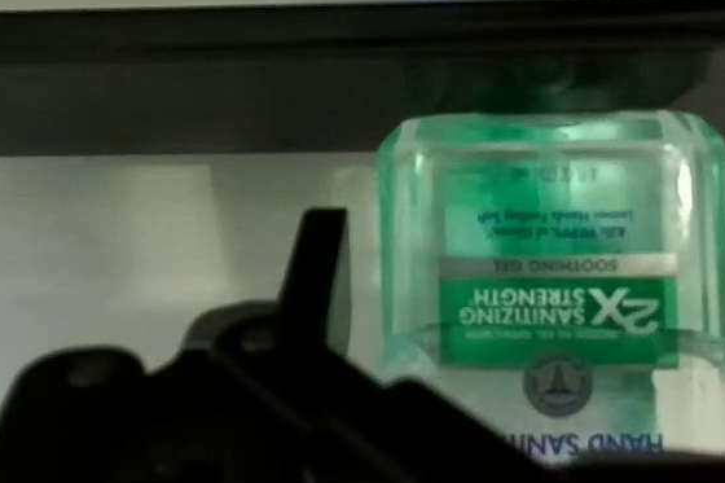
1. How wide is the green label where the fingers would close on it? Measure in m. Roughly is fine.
~0.02 m.
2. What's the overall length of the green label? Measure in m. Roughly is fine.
~0.04 m.
